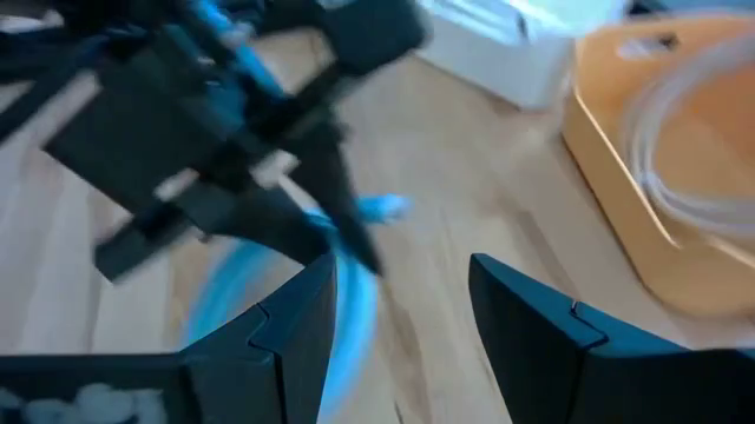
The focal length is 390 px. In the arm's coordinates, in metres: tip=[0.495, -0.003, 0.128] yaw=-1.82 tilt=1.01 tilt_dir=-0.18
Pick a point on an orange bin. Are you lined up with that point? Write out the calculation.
Orange bin: at (693, 265)
Spot straight below the gripper: (418, 387)
Gap right in the picture ≈ 0.145 m
Gap up in the picture ≈ 0.046 m
Picture right, in the arm's axes = (cos(yaw), sin(yaw)) = (cos(-1.82), sin(-1.82)) = (-0.247, -0.969)
Picture up, in the arm's axes = (-sin(yaw), cos(yaw)) = (0.969, -0.247)
Move = gap right × picture right + gap up × picture up = 0.145 × (-0.247, -0.969) + 0.046 × (0.969, -0.247) = (0.009, -0.152) m
Goal = tip + move = (0.495, -0.003) + (0.009, -0.152) = (0.504, -0.155) m
Distance to move = √(0.009² + (-0.152)²) = 0.152 m
Lined up (within 0.02 m)? 0.152 ≥ 0.02, so no
